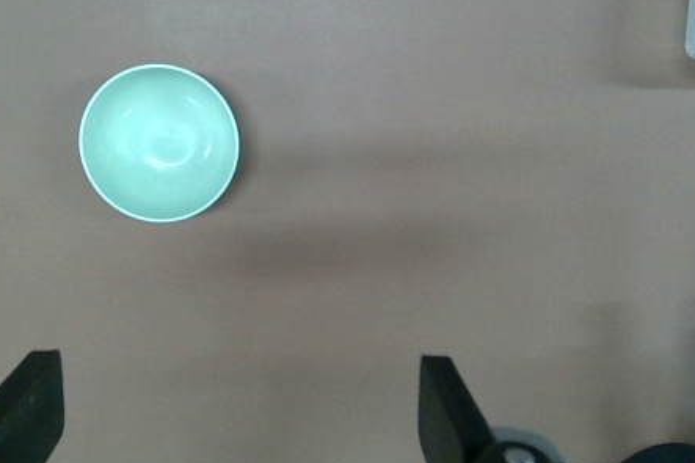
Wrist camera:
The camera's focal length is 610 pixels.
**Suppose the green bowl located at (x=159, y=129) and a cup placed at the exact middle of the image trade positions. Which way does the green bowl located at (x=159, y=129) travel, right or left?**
right

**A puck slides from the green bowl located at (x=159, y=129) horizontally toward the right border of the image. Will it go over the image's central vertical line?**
yes

